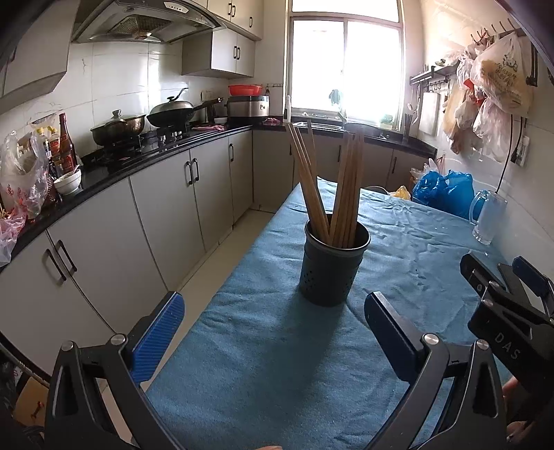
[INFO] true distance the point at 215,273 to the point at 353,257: 1174mm.
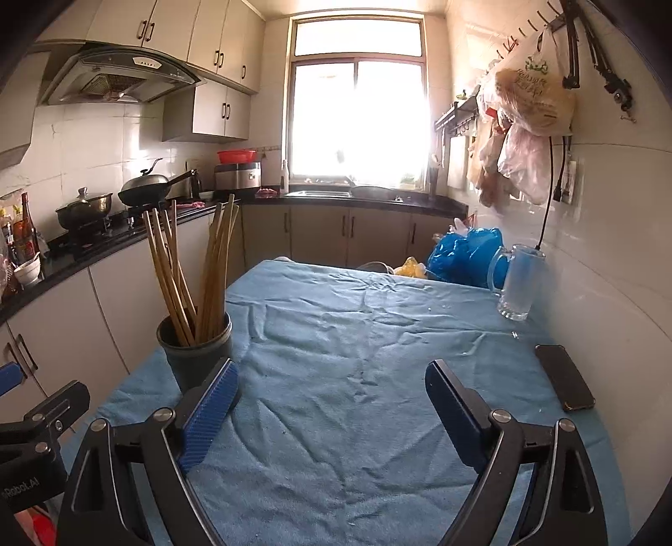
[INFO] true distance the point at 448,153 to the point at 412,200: 471mm.
